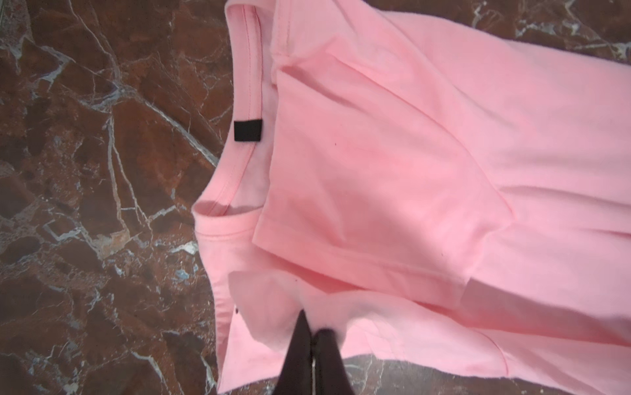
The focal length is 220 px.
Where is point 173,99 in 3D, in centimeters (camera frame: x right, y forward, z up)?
(-11.3, 17.8, 7.3)

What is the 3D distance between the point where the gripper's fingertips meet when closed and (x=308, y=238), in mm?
83

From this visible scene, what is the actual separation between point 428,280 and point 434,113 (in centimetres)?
11.8

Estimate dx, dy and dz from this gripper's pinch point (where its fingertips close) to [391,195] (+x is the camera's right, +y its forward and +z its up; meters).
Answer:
(0.060, 0.076, 0.052)

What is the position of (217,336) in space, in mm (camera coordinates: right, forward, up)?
(-81, 185, -109)

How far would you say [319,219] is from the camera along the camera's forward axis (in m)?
0.17

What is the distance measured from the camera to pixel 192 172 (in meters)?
0.18

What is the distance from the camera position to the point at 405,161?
0.542ft

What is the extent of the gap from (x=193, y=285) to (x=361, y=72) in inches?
8.30

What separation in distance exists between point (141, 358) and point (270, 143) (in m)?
0.21

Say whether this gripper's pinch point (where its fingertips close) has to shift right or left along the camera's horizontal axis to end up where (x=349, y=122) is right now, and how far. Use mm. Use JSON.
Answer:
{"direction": "right", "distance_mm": 27}

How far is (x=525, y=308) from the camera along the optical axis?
0.570 ft

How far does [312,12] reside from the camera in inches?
5.96

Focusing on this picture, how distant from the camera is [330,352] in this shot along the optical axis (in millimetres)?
70

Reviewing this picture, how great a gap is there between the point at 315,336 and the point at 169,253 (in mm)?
166

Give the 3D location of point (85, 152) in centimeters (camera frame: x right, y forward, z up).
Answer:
(-19.1, 18.4, 3.4)

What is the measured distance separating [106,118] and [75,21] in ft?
0.24

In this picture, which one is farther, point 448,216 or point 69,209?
point 69,209

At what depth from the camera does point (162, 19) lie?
0.17 meters

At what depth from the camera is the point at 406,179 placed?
0.550 ft

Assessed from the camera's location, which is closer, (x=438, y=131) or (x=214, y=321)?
(x=438, y=131)

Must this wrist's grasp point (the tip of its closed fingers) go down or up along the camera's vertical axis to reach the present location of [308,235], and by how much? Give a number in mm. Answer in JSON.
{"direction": "up", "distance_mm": 23}

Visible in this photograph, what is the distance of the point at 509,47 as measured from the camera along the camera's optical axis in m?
0.16

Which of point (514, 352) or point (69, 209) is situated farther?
point (69, 209)

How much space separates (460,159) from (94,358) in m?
0.35
